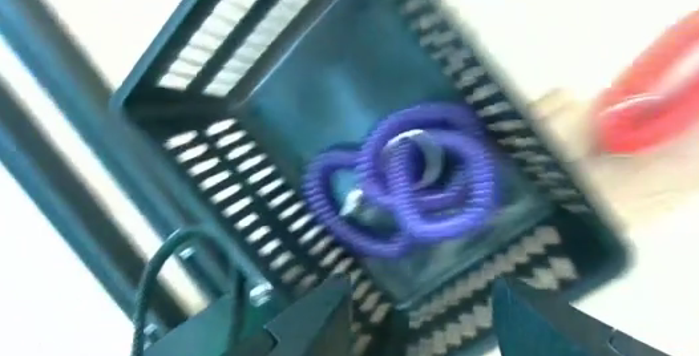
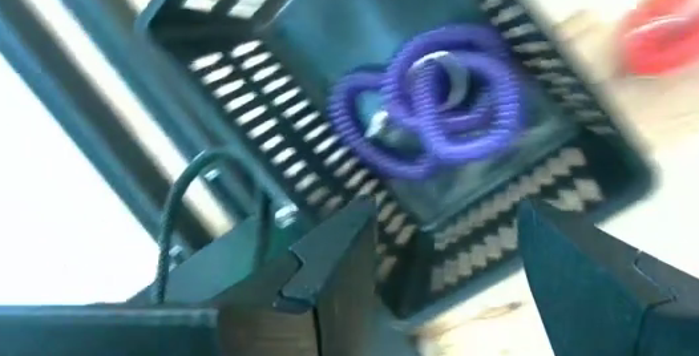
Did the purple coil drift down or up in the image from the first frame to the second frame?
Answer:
up
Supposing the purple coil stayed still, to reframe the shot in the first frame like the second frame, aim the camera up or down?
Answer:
down
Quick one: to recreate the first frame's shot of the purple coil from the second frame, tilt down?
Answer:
no
